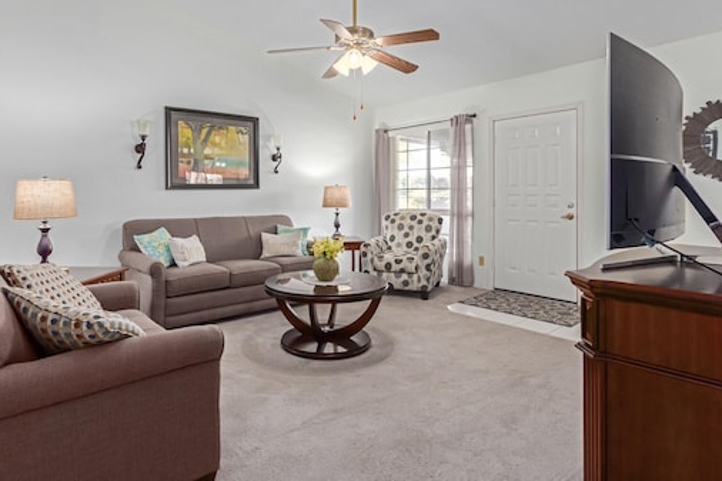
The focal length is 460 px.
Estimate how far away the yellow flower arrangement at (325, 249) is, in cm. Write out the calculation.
Opposite edges: (311, 247), (344, 248)
Real size ≈ 23.4 cm
Size in the image = √((344 - 311)² + (248 - 247)²) = 33 px
Depth = focal length × real size / size in the image = 460 × 23.4 / 33 = 326.2 cm
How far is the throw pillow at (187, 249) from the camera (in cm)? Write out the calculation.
Opposite edges: (170, 250), (205, 250)
Real size ≈ 32.2 cm
Size in the image = 205 - 170 = 35 px
Depth = focal length × real size / size in the image = 460 × 32.2 / 35 = 423.2 cm
